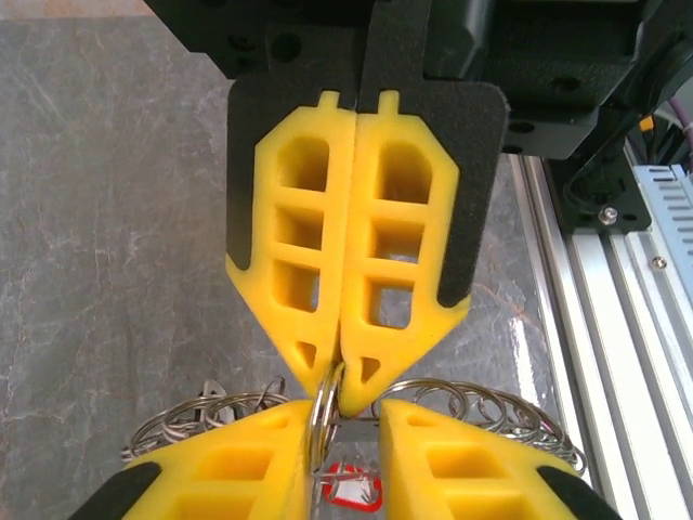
[INFO] offset from gripper axis to the red tag: right 0.003 meters / down 0.171 meters
[INFO] TCP approach distance the red tag: 0.106 meters
